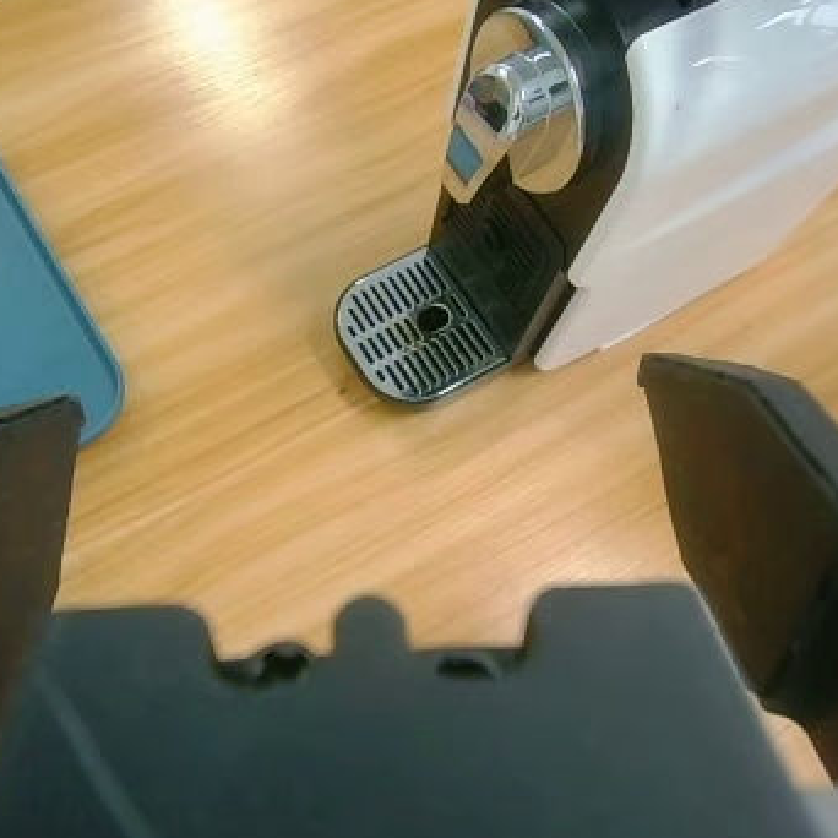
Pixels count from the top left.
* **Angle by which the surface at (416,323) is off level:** 2 degrees
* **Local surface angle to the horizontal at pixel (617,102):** 86 degrees
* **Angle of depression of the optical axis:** 67 degrees
